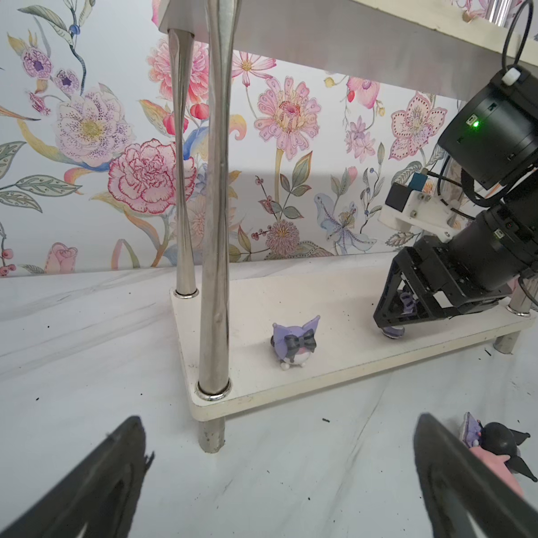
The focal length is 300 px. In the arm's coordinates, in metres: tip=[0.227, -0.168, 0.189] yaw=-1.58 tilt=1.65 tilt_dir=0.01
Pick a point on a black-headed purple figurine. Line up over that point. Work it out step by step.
Black-headed purple figurine: at (292, 340)
Spot straight below the gripper: below the picture
Error right in the picture: about 0.023 m
Error up in the picture: about 0.157 m
Picture right, in the arm's axes = (cos(yaw), sin(yaw)) = (cos(-1.58), sin(-1.58)) = (-0.009, -1.000)
Picture up, in the arm's axes = (-sin(yaw), cos(yaw)) = (1.000, -0.009)
Move = error right * picture right + error up * picture up = 0.023 * (-0.009, -1.000) + 0.157 * (1.000, -0.009) = (0.157, -0.024) m
Target = tip + move = (0.227, -0.168) + (0.157, -0.024) = (0.384, -0.192) m
Length of the move = sqrt(0.157^2 + (-0.024)^2) = 0.159 m
Lined up already (within 0.02 m)? 0.159 >= 0.02, so no
